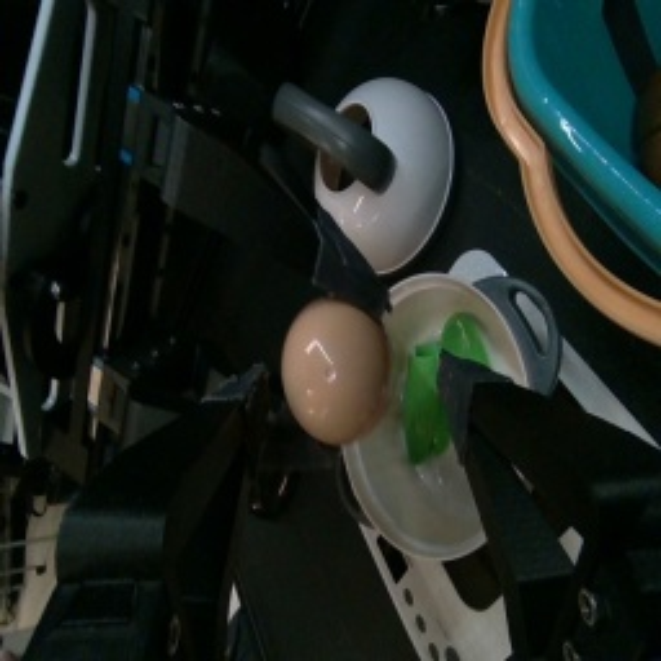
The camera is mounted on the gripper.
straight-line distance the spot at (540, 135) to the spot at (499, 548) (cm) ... 12.2
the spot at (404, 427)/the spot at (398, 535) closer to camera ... spot at (398, 535)
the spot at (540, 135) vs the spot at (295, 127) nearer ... spot at (540, 135)
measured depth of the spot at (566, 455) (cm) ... 7.9
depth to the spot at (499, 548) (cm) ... 10.7
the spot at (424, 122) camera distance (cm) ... 29.5
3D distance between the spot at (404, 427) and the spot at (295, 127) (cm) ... 16.8
